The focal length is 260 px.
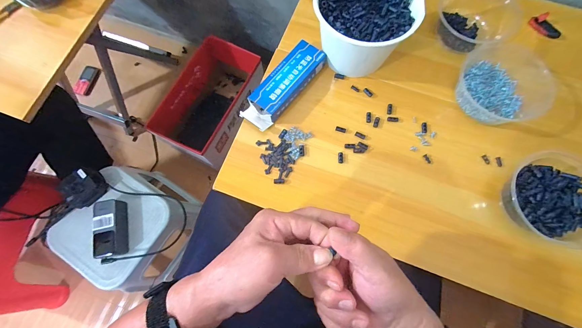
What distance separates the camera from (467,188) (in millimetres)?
435

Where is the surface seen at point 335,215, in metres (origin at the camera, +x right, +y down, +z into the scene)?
(0.047, 0.053, 0.271)

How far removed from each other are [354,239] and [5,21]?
0.83 m

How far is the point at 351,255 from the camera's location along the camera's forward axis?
21.9 centimetres

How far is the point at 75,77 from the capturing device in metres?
1.03

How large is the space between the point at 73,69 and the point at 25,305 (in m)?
0.82

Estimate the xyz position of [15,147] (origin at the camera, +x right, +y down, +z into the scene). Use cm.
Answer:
(-68.0, -4.0, 64.6)

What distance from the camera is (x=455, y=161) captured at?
44.4cm

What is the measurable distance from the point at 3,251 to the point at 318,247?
37.02 inches

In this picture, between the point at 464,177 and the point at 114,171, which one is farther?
the point at 114,171

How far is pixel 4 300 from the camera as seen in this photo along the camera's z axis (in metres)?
0.76

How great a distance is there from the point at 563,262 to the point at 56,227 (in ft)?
3.44

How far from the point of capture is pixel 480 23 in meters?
0.49

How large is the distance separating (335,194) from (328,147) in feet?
0.27

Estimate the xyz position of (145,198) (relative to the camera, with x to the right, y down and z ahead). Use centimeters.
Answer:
(-38.2, 9.0, 68.7)

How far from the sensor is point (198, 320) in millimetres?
226

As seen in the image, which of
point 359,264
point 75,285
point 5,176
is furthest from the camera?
point 75,285

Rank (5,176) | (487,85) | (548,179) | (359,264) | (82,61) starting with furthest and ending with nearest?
(82,61) > (5,176) > (487,85) > (548,179) > (359,264)

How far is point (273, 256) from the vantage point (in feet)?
0.71

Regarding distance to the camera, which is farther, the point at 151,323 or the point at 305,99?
the point at 305,99

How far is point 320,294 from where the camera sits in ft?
0.79

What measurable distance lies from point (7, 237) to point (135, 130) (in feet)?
1.60

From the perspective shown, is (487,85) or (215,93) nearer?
(487,85)
